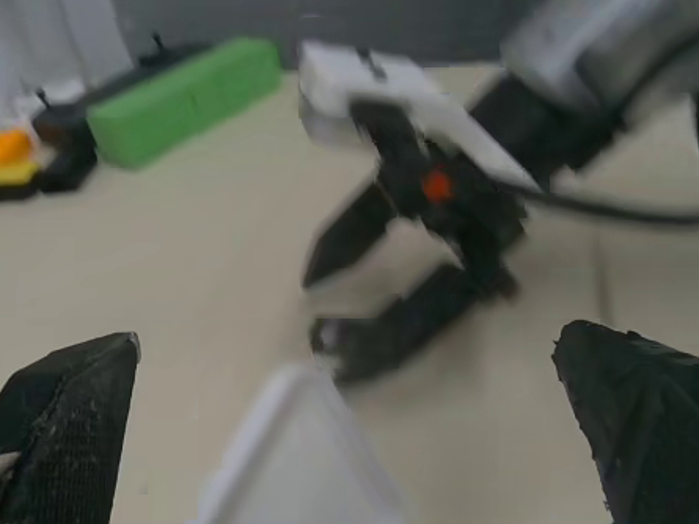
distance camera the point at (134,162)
61.2 cm

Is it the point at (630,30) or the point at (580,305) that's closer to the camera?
The point at (630,30)

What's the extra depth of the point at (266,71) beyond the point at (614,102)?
44.6 cm

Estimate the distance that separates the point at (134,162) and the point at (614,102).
47.5 cm

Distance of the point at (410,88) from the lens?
24.6 cm

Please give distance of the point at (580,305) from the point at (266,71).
49.1 cm

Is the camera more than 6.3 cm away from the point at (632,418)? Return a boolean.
True

